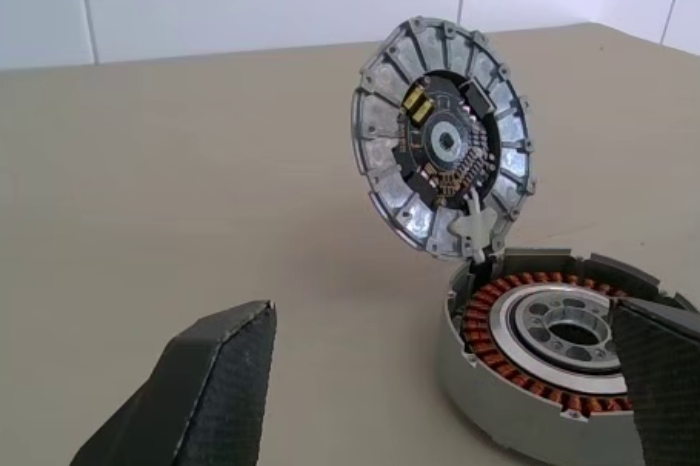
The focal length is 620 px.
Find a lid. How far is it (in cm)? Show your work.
Pixel: (442, 143)
Endpoints: (443, 20), (443, 257)
Size in pixels = 257 - 20 = 237 px
Real size ≈ 9.1 cm
Depth = focal length * real size / size in pixels = 620 * 9.1 / 237 = 23.8 cm
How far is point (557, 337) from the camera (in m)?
0.224
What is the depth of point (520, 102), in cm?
25.1
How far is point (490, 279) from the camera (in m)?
0.252
